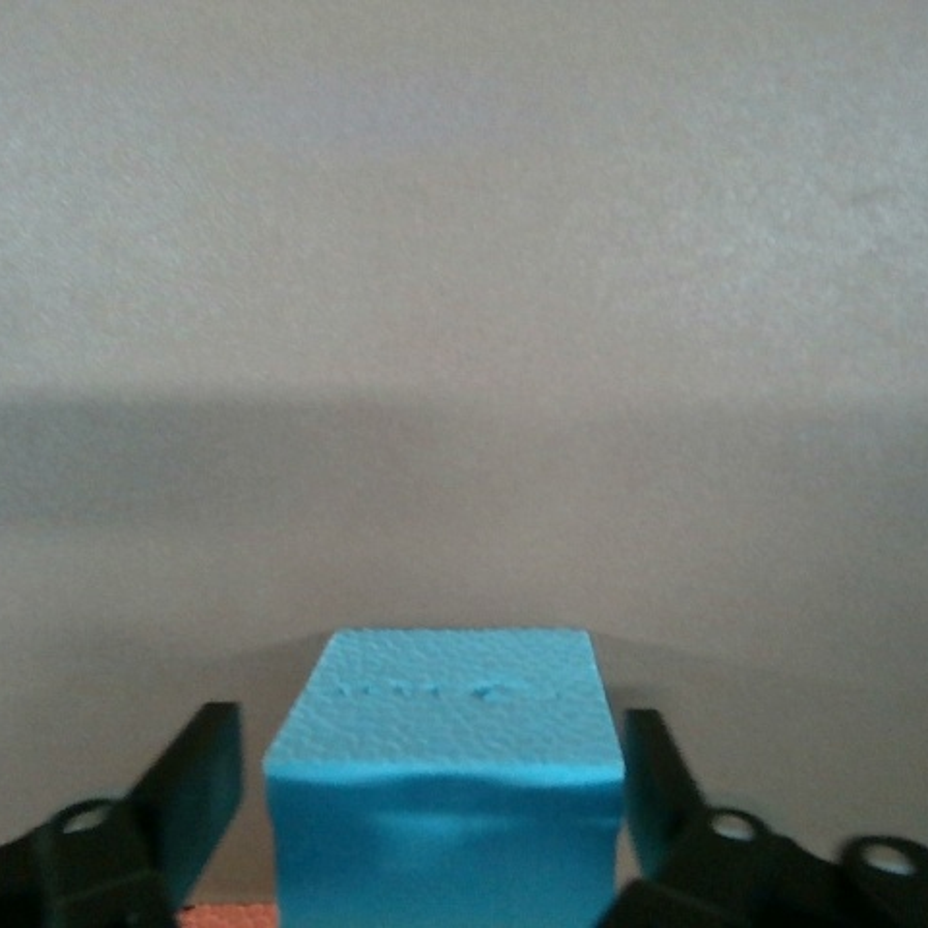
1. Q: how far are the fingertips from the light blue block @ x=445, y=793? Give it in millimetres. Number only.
44
